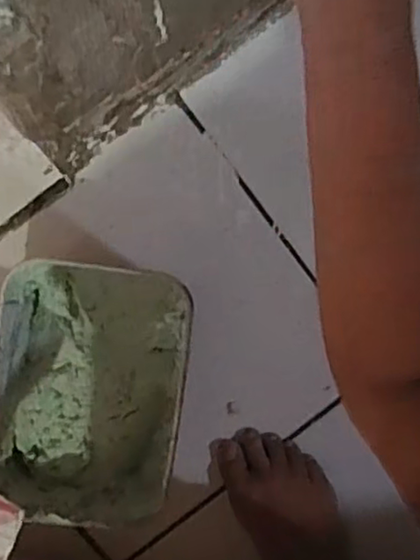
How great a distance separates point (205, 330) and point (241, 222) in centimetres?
10.0

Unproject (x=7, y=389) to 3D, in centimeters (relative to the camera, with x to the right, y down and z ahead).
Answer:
(-15.6, 8.5, 48.5)

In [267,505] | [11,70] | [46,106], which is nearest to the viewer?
[11,70]

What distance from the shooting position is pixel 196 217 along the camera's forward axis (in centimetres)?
54.7

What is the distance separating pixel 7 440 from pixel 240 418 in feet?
0.644

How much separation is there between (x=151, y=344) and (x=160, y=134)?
0.577 feet

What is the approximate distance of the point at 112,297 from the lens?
507 mm

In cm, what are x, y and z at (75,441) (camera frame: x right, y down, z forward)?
(-11.0, 13.3, 51.1)

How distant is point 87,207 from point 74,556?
0.985ft

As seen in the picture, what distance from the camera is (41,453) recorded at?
508mm

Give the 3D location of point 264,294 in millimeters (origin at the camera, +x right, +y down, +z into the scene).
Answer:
(47, 13, 547)

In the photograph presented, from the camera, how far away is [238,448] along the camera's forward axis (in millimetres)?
541

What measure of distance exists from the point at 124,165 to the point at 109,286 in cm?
10.7

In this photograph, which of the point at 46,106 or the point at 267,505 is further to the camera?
the point at 267,505

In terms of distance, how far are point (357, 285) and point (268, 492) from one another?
291 mm

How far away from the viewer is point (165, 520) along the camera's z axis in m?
0.552

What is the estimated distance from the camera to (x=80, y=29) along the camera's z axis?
0.329m

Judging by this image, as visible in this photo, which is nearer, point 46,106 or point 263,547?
point 46,106

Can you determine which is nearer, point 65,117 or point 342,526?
point 65,117

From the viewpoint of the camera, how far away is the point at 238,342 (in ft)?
1.817

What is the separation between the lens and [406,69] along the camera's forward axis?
0.732ft

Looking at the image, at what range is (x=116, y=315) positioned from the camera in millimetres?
511

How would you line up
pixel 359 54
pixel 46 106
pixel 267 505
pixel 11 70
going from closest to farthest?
1. pixel 359 54
2. pixel 11 70
3. pixel 46 106
4. pixel 267 505
